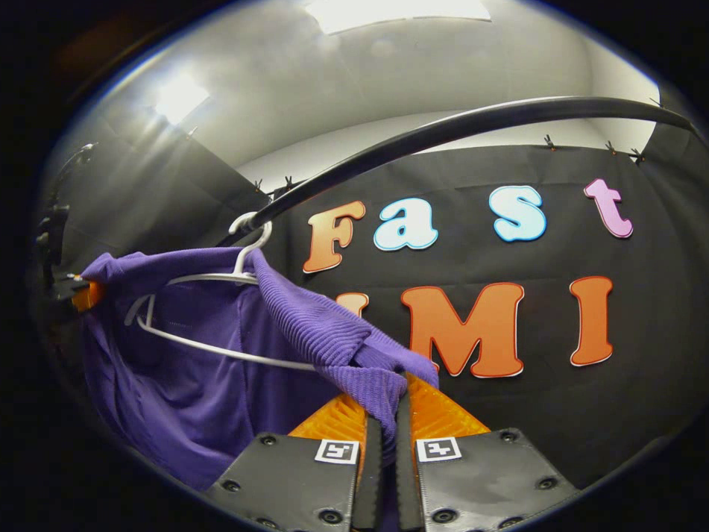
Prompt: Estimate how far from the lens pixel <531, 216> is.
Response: 24.5 inches

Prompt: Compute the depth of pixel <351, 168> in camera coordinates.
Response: 6.8 inches

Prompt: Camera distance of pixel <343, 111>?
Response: 72.5 inches

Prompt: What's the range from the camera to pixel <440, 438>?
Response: 2.6 inches

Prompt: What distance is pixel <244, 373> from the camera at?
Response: 7.7 inches

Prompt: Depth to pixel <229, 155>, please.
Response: 97.2 inches

